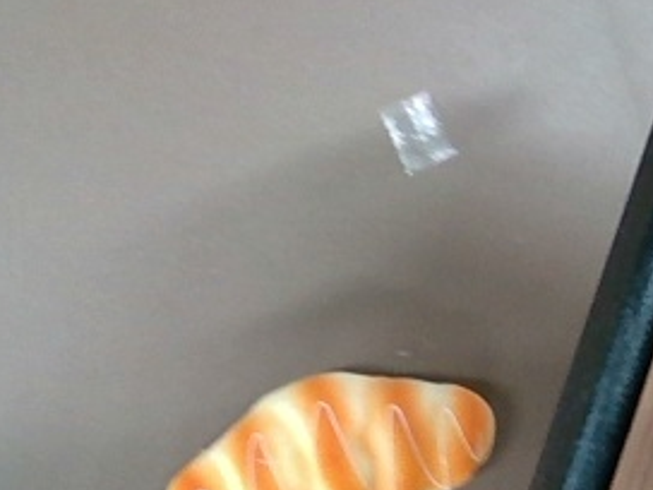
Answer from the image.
Prompt: Find the depth of the small orange bread roll at column 330, row 467. Report lengths in cm.
Response: That's 36.0cm.

Prompt: Find the depth of the handle bar at column 630, row 323. Report lengths in cm.
Response: That's 11.7cm.

Prompt: Find the depth of the spot at pixel column 303, row 198. Report lengths in cm.
Response: That's 39.1cm.

Prompt: Find the depth of the spot at pixel column 651, row 37. Report lengths in cm.
Response: That's 39.7cm.

